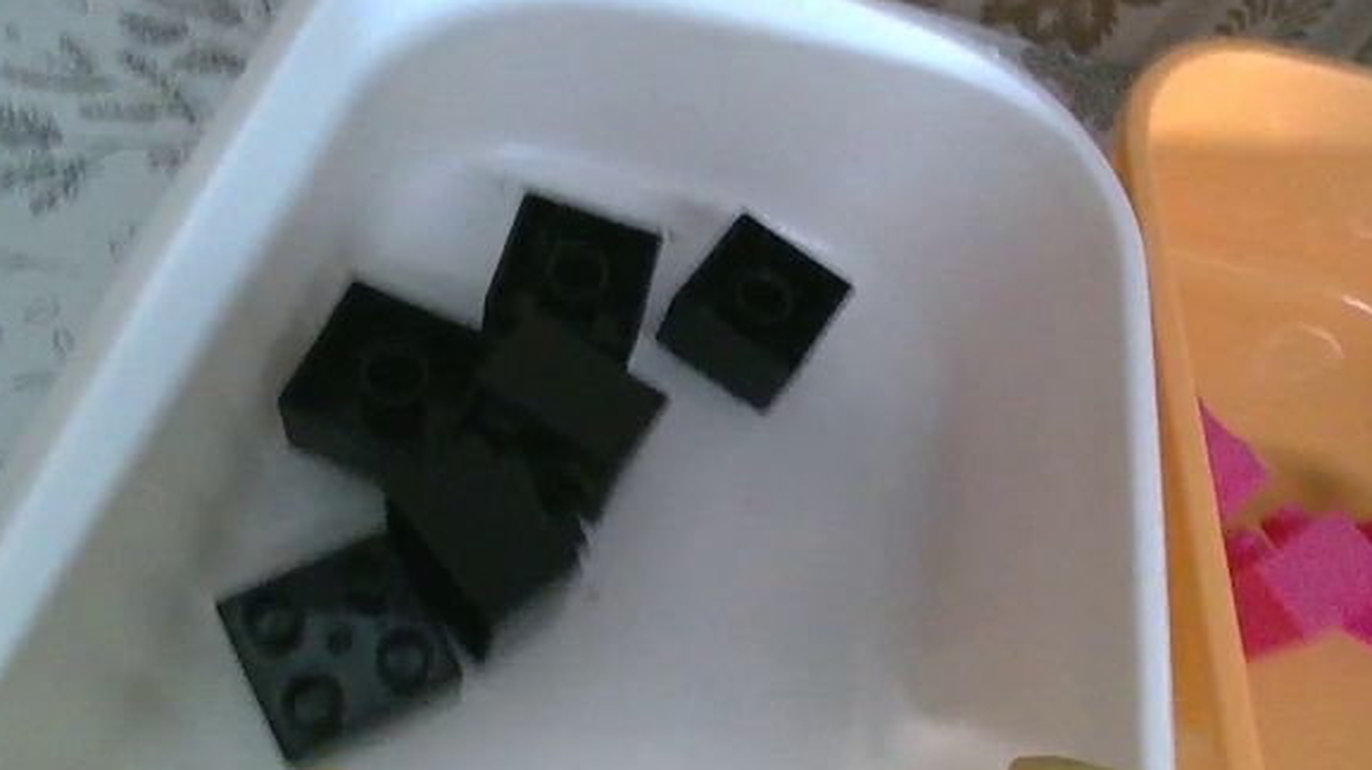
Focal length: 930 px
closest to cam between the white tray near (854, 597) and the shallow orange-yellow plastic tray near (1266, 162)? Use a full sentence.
The nearer to the camera, of the white tray near (854, 597) and the shallow orange-yellow plastic tray near (1266, 162), is the white tray.
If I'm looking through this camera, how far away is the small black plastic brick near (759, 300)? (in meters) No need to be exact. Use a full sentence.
The distance from the camera to the small black plastic brick near (759, 300) is 0.21 m.
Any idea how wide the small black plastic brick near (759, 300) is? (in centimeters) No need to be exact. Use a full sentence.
The small black plastic brick near (759, 300) has a width of 3 cm.
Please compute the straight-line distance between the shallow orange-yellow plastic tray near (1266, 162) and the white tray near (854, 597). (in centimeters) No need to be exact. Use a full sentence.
In the real scene, the shallow orange-yellow plastic tray near (1266, 162) and the white tray near (854, 597) are separated by 16 cm, point to point.
